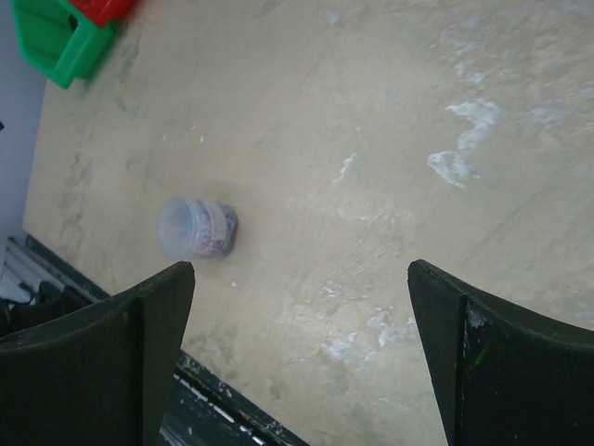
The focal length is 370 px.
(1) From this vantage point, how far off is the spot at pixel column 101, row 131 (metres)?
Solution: 0.537 metres
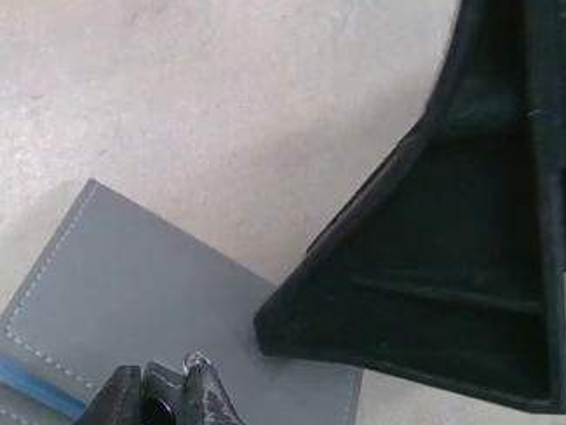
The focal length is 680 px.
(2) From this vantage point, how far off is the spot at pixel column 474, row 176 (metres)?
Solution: 0.144 metres
